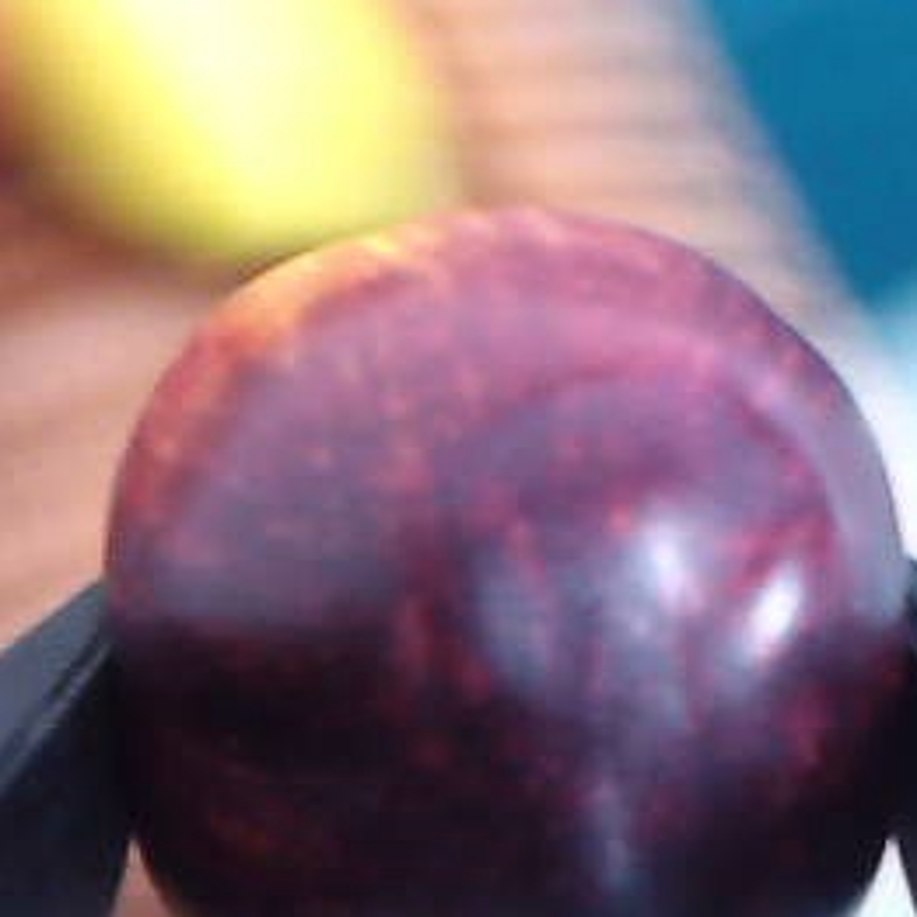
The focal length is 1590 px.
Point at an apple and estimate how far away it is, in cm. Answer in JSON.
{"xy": [509, 575], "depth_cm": 8.8}
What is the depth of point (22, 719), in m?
0.097
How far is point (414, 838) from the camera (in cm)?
8.9
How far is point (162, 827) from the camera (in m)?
0.099
